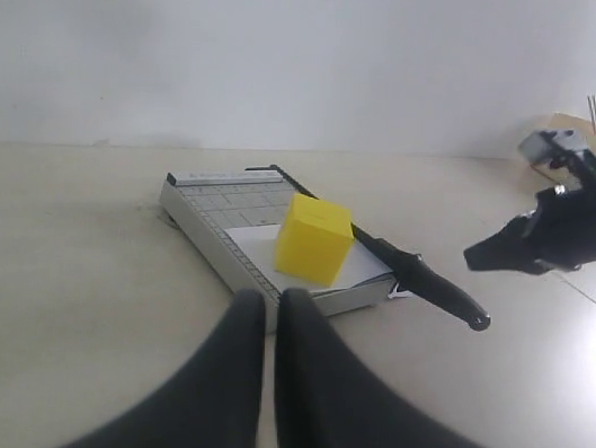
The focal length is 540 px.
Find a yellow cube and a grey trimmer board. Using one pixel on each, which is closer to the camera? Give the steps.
Yellow cube: pixel (313, 239), depth ≈ 51.5 cm
Grey trimmer board: pixel (207, 198), depth ≈ 61.0 cm
Comparison: 51.5 < 61.0
Closer: yellow cube
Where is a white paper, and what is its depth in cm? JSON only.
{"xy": [259, 239], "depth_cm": 56.8}
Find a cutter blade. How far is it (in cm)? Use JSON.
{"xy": [433, 288], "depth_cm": 57.1}
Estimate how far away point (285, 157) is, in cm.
88.6
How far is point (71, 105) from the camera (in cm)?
65.6
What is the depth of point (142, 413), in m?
0.070
